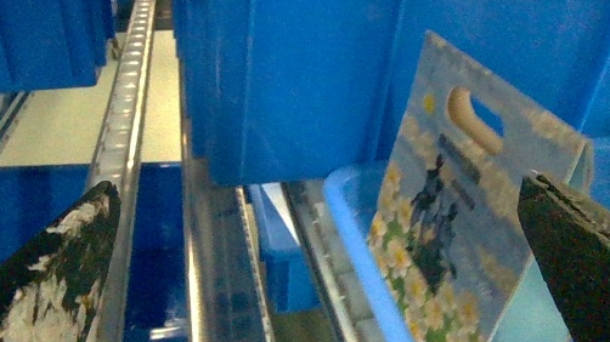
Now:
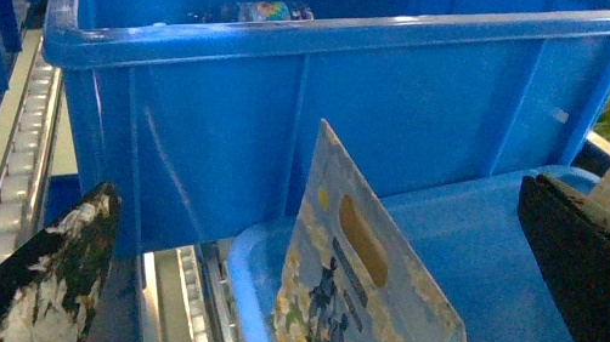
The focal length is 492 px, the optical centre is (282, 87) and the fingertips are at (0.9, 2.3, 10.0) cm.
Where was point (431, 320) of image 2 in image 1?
[556, 153]
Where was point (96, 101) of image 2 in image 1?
[220, 14]
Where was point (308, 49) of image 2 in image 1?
out of view
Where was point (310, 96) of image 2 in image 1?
[406, 29]
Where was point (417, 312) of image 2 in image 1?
[539, 154]
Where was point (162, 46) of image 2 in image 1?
out of view
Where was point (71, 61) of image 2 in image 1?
out of view
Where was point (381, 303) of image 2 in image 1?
[497, 170]
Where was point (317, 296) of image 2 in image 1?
[420, 201]
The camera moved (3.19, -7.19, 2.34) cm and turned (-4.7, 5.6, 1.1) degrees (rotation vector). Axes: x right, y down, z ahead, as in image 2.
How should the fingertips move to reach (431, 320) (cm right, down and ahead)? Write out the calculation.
Match in image 1: (556, 153)
Lens distortion: small
With the camera's turn undone = (556, 153) rotated by (4.7, -5.6, -1.1) degrees = (495, 106)
Parallax in y = 106 - 320 = -214 px
Pixels from centre = 106 - 87 = 19 px
Depth = (focal length · move down - pixels from centre · move ahead) / parallax = (492 · (-7.19) - 19 · 2.34) / (-214) = (-3537.48 - 44.46) / (-214) = -3581.94 / (-214) = 16.7 cm
Right of the camera = (x - centre x) · depth / focal length = (431 - 282) · 16.7 / 492 = 5.1 cm
Down from the camera = (y - centre y) · depth / focal length = (320 - 87) · 16.7 / 492 = 7.9 cm
Offset = (right, down, depth) - fingertips = (5.1, 7.9, 16.7) - (0.9, 2.3, 10.0) = (4.2, 5.6, 6.7) cm
Between the fingers? no
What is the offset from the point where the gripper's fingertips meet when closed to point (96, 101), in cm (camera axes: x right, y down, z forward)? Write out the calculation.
Match in image 1: (220, 14)
Lens distortion: small
With the camera's turn undone = (220, 14) rotated by (4.7, -5.6, -1.1) degrees = (167, -28)
Parallax in y = -28 - 101 = -129 px
Pixels from centre = -28 - 87 = -115 px
Depth = (focal length · move down - pixels from centre · move ahead) / parallax = (492 · (-7.19) - (-115) · 2.34) / (-129) = (-3537.48 - (-269.1)) / (-129) = -3268.38 / (-129) = 25.3 cm
Right of the camera = (x - centre x) · depth / focal length = (96 - 282) · 25.3 / 492 = -9.6 cm
Down from the camera = (y - centre y) · depth / focal length = (101 - 87) · 25.3 / 492 = 0.7 cm
Offset = (right, down, depth) - fingertips = (-9.6, 0.7, 25.3) - (0.9, 2.3, 10.0) = (-10.5, -1.6, 15.3) cm
Between the fingers? no
